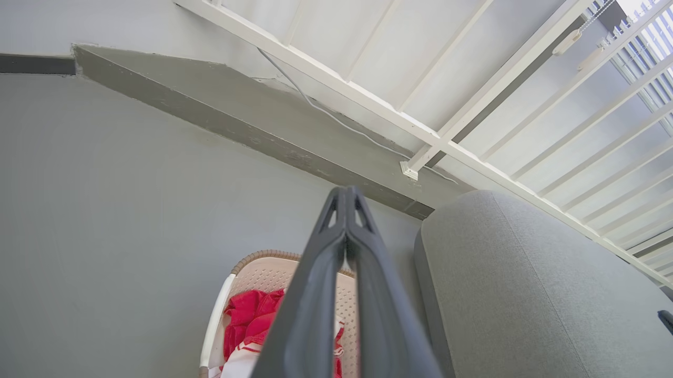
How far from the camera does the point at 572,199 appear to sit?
42.63 inches

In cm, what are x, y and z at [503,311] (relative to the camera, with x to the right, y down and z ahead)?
(30.1, 23.7, 44.3)

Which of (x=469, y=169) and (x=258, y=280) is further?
(x=469, y=169)

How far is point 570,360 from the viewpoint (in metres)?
0.352

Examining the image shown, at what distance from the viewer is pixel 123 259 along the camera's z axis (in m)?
0.415

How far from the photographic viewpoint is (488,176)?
96.4 cm

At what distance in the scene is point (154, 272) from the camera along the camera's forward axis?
0.426m

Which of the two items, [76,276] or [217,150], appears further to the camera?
[217,150]

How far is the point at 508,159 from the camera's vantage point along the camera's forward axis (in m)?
0.989

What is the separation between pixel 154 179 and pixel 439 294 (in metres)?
0.671

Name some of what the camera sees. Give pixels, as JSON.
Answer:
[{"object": "basket", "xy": [253, 273]}]

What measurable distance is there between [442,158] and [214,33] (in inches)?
38.83

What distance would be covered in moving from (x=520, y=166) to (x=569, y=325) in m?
0.781

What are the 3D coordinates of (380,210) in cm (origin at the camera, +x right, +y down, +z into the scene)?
(15.2, 10.3, 84.9)

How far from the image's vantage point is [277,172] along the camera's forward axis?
0.727 meters

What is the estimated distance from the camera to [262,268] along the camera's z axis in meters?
0.422

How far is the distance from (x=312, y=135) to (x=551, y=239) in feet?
2.157

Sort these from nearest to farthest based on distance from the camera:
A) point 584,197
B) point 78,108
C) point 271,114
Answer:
point 78,108 < point 271,114 < point 584,197
